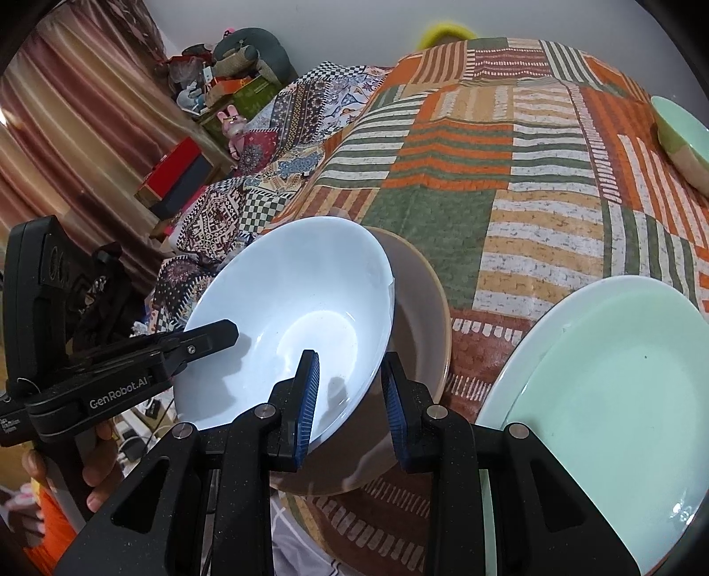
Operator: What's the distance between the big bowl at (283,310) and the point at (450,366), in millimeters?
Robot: Around 114 millimeters.
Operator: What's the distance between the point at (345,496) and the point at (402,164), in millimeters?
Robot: Around 276 millimeters.
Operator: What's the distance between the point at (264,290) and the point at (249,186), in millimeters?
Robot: Around 514 millimeters.
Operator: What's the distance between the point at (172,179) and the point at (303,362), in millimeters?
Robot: Around 998 millimeters.
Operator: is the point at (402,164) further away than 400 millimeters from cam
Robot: No
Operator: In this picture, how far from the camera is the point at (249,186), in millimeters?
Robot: 594 millimeters or so.
